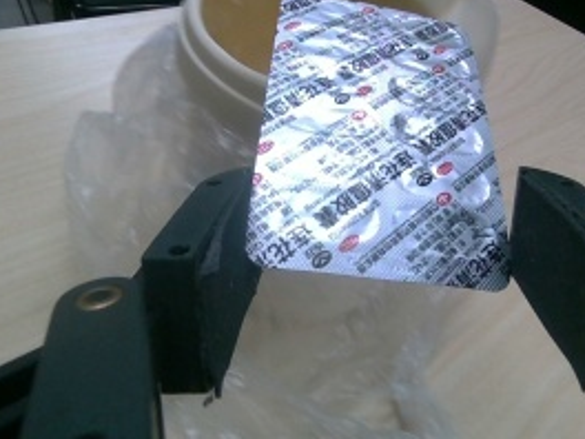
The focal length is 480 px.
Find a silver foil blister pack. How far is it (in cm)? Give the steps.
Pixel: (375, 198)
Opposite edges: (263, 127), (492, 151)
Size in the image = √((492 − 263)² + (151 − 127)²) = 230 px
Physical size ≈ 4.9 cm
Distance = focal length × physical size / size in the image = 480 × 4.9 / 230 = 10.2 cm
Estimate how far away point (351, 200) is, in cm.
9.3
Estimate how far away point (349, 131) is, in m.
0.10
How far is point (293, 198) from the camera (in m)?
0.09
